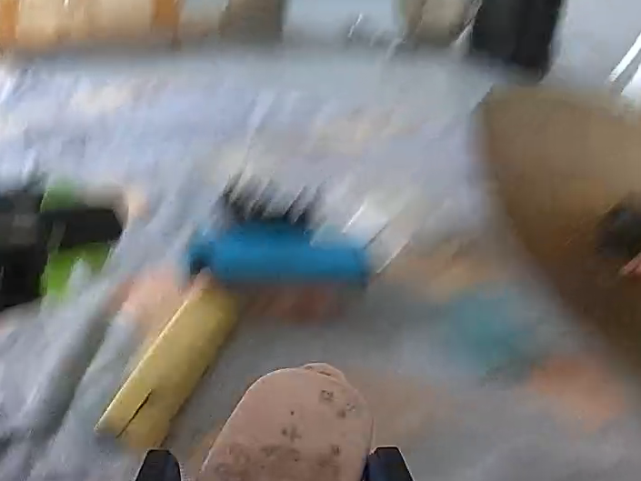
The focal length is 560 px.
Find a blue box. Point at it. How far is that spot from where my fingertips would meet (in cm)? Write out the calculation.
Where the fingertips would meet: pixel (270, 476), depth ≈ 12.9 cm
Blue box: pixel (279, 255), depth ≈ 22.8 cm
Ahead = object depth - fingertip depth = 22.8 - 12.9 = 9.9 cm
Right of the fingertips ≈ 0.5 cm
Down from the fingertips ≈ -6.4 cm
Straight-line distance = √(ahead² + right² + down²) = √(9.9² + 0.5² + (-6.4)²) = 11.8 cm
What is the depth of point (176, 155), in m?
0.342
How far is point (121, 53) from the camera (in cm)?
48.3
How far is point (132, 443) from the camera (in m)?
0.188
